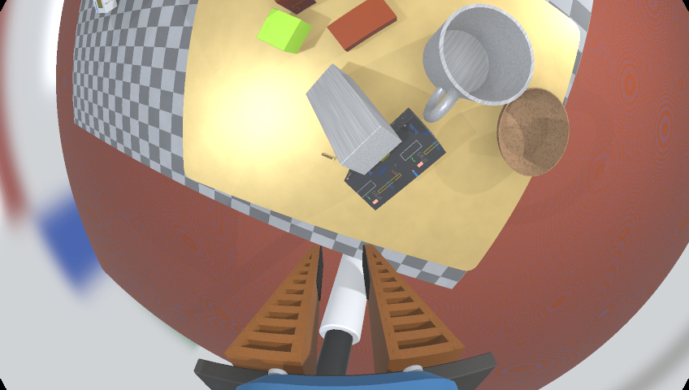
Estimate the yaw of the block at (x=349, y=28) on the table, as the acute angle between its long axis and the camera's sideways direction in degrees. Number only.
35

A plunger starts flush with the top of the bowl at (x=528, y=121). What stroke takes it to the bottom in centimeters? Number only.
2.8

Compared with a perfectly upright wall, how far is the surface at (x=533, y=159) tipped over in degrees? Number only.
38

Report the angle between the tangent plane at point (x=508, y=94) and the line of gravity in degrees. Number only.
1

